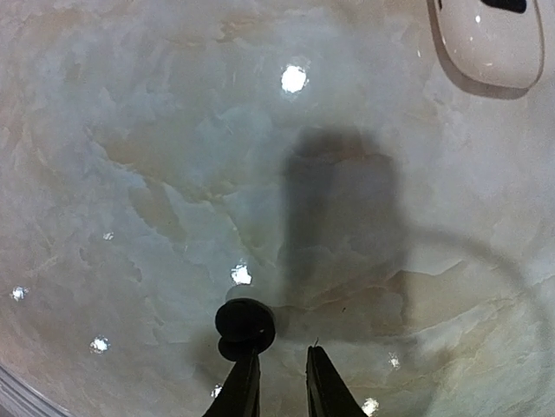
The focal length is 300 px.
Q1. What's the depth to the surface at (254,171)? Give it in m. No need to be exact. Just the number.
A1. 0.10

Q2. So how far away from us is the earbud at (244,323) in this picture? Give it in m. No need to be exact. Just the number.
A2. 0.11

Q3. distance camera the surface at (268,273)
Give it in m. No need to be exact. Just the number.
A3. 0.11

